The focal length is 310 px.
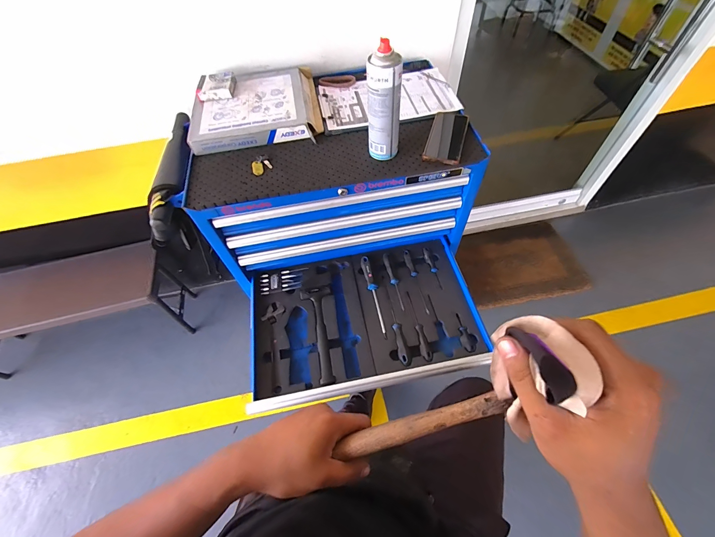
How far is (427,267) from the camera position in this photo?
3.015 ft

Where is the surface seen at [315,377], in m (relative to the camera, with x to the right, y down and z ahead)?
(-0.103, 0.267, 0.764)

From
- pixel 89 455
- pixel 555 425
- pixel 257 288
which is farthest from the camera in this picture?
pixel 89 455

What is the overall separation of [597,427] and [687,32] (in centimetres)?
162.6

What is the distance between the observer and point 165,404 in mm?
1490

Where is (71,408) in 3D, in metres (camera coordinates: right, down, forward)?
(-1.353, 0.662, 1.478)

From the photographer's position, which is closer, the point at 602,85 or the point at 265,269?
the point at 265,269

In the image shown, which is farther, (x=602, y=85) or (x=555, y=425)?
(x=602, y=85)

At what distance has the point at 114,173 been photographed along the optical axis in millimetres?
1201

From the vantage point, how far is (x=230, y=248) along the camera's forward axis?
30.97 inches

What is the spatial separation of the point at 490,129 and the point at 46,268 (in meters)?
2.748

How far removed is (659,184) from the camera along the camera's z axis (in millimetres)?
2018

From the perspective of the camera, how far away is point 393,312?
845 mm

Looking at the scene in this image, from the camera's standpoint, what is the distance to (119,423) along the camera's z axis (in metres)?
1.344

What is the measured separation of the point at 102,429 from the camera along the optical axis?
1318 millimetres

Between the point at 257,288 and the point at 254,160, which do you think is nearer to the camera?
the point at 254,160

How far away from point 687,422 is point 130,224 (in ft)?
8.687

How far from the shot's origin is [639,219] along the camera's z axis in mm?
2130

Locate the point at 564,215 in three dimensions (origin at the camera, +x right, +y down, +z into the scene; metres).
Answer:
(1.227, -0.315, 1.854)

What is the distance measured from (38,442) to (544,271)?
250.1cm

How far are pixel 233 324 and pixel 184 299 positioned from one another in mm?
273

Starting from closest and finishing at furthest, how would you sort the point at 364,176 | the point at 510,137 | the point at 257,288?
the point at 364,176
the point at 257,288
the point at 510,137

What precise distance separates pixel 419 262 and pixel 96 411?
166.1cm
